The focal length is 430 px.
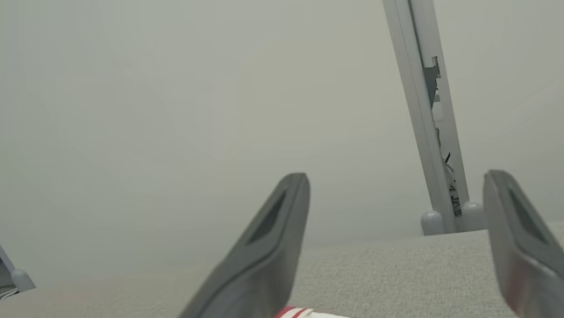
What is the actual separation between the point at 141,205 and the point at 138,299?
1.343 feet

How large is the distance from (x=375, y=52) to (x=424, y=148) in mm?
172

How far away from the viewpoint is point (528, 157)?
0.614 metres

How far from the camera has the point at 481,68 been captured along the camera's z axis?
1.954ft

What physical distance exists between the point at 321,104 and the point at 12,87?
1.927 feet

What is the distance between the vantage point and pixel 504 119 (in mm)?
608

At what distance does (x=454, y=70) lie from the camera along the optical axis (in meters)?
0.613

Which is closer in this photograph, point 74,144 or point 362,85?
point 362,85

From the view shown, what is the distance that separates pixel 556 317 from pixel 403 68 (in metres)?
0.614

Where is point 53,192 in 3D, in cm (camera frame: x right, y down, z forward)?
(-44.1, 6.5, 98.5)

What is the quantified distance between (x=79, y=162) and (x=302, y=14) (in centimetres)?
53.3

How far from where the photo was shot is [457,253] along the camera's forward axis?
392 millimetres

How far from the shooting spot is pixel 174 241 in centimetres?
92.3

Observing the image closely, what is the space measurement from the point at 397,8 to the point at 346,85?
143 millimetres

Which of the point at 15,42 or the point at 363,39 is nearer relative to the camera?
the point at 363,39

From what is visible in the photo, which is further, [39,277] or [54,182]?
[39,277]

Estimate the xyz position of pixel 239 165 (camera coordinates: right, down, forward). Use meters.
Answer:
(-0.070, 0.011, 0.805)

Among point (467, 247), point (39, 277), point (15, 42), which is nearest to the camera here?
point (467, 247)

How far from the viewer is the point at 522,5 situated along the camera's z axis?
54.2 cm

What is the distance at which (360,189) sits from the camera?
28.99 inches

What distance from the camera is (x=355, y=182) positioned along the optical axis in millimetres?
735

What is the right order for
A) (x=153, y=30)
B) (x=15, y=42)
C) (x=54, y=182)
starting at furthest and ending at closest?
1. (x=54, y=182)
2. (x=15, y=42)
3. (x=153, y=30)

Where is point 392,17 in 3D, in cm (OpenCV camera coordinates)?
(16.0, -21.1, 61.7)
